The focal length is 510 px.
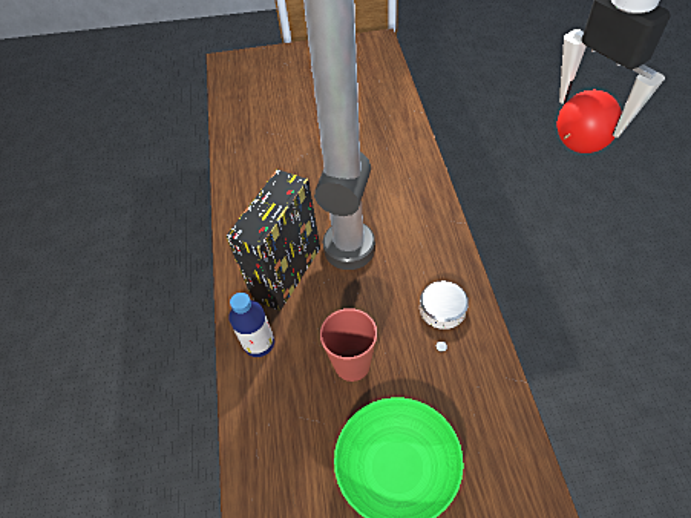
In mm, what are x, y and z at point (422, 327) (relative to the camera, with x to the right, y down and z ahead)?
(138, 124, 901)

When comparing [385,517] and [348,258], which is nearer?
[385,517]

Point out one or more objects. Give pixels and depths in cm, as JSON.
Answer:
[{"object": "cup", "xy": [350, 340], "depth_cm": 86.1}, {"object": "can", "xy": [443, 304], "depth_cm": 88.6}, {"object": "bottle", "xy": [250, 325], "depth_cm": 80.6}, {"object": "bowl", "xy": [399, 463], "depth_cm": 75.7}]

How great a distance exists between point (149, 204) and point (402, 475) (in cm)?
194.3

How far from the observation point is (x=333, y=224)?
0.926 meters

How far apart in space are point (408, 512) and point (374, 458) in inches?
3.72

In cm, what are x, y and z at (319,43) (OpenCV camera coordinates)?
(-3.1, -25.8, 64.4)

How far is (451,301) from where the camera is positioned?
88.9cm

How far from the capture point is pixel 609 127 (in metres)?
0.627

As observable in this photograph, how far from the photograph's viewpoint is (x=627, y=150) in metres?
2.360

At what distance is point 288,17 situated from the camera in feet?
6.079

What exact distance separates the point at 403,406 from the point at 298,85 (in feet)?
2.939

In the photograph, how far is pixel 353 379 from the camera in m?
0.838

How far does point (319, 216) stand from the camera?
1071mm

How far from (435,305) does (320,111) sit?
378mm

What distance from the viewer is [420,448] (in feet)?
2.520
